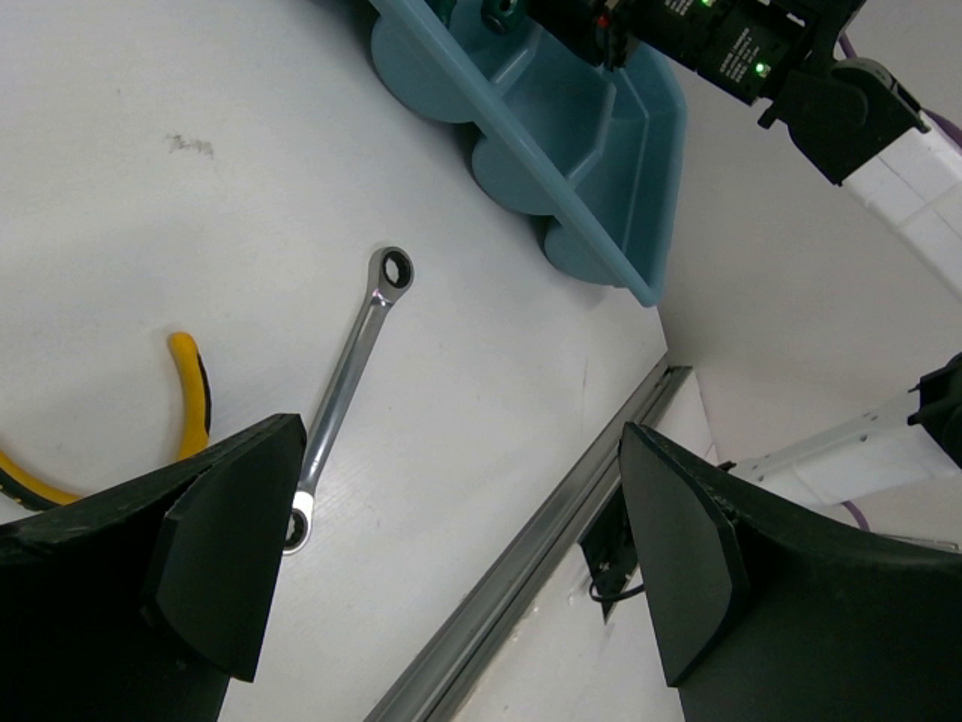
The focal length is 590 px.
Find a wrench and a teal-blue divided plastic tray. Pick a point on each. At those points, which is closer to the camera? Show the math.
Wrench: at (393, 269), depth ≈ 45.5 cm
Teal-blue divided plastic tray: at (579, 146), depth ≈ 57.0 cm
Depths: 45.5 < 57.0
Closer: wrench
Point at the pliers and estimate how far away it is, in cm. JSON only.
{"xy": [35, 495], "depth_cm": 26.4}
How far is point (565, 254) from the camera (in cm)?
58.6
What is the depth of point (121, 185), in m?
0.31
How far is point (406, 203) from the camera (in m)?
0.47
